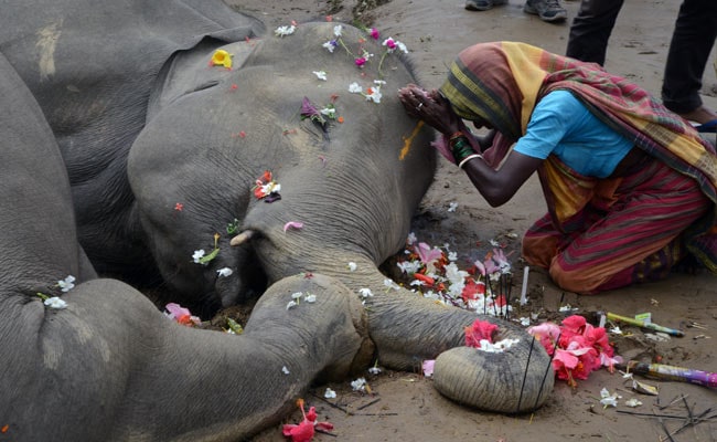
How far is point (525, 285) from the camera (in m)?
3.621
